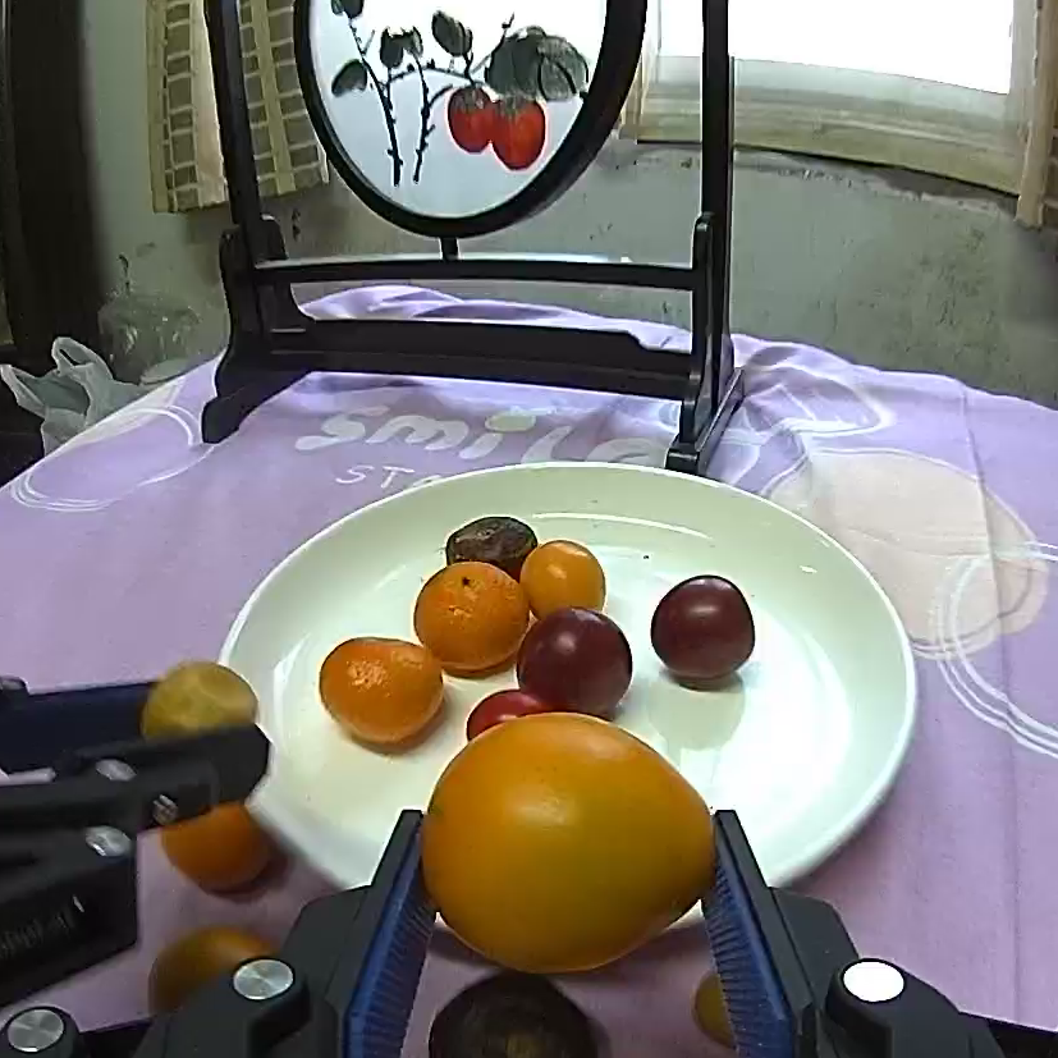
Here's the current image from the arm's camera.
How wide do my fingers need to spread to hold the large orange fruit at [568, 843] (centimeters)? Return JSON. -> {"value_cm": 3.6}
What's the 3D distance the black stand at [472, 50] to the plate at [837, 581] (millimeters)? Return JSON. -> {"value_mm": 352}
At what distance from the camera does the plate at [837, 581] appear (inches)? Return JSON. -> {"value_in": 12.3}
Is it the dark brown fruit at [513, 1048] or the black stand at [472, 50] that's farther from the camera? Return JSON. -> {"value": "black stand"}
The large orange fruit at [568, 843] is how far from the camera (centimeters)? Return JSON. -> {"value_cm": 9.5}
